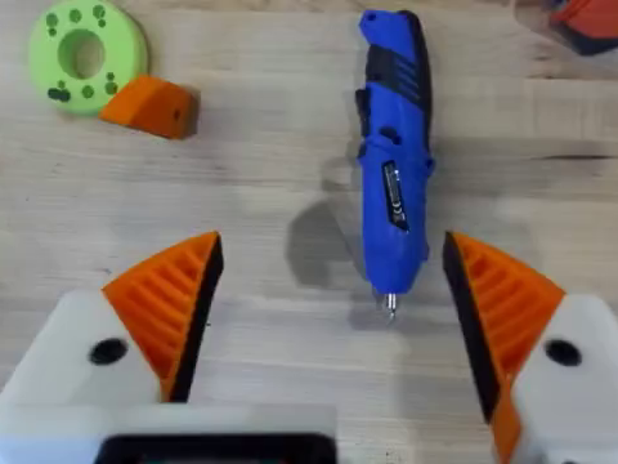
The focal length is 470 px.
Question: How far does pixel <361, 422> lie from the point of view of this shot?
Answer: Approximately 391 millimeters.

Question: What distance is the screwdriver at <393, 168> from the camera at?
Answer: Approximately 326 millimeters.

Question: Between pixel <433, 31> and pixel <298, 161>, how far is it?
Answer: Approximately 143 millimeters.

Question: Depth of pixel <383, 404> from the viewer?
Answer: Approximately 387 millimeters.

